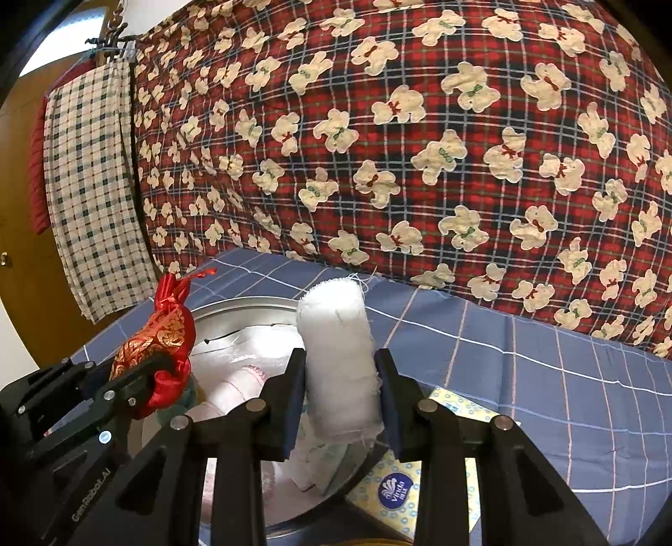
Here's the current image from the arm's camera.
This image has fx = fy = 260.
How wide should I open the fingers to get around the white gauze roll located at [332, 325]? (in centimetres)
about 2.8 cm
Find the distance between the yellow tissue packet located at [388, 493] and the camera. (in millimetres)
about 130 mm
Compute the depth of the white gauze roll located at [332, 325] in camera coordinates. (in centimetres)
about 11.5 cm
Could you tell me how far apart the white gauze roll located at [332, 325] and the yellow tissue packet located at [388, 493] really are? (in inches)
about 5.0 in
